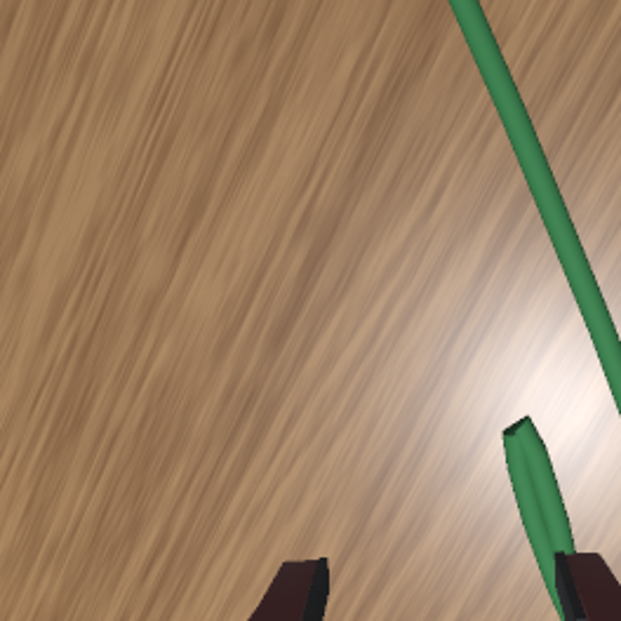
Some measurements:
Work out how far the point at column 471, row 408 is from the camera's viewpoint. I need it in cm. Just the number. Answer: 21.9
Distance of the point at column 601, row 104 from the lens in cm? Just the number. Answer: 19.7
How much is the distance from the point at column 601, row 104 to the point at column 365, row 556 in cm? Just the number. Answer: 12.1
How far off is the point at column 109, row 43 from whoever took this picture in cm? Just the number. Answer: 22.2
